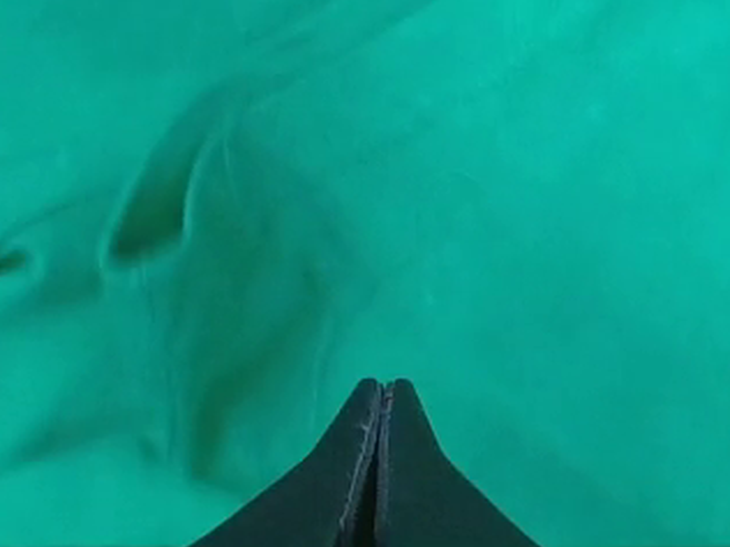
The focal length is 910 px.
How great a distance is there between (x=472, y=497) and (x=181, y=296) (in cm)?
12.4

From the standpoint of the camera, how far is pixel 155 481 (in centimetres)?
21.2

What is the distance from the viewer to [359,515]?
0.09 metres

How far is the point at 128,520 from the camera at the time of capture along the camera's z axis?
213 millimetres

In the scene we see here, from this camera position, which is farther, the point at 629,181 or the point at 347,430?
the point at 629,181

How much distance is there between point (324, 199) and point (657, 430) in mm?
91

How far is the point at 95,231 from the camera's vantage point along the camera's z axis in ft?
0.67

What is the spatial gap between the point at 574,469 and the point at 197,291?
0.09 m

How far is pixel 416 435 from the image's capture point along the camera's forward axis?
119 millimetres

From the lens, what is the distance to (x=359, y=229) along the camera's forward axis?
0.20m

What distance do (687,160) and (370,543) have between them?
0.450 feet

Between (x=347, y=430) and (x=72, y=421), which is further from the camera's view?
(x=72, y=421)

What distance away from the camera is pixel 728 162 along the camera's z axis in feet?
0.63

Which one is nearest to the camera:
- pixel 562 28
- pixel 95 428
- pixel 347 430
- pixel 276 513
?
pixel 276 513

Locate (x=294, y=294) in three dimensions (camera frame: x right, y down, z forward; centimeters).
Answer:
(-1.5, 0.5, 20.2)

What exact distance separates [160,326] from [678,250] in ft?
0.38

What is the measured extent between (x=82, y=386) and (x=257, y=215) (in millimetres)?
57

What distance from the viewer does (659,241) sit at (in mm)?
195

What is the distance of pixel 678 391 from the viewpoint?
20.0cm

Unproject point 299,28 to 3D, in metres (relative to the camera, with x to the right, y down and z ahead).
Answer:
(-0.014, -0.052, 0.195)

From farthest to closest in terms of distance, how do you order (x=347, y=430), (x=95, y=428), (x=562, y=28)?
(x=95, y=428), (x=562, y=28), (x=347, y=430)

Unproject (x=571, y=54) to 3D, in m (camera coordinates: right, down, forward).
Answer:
(0.044, -0.047, 0.191)

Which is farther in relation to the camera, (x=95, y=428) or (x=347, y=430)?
(x=95, y=428)
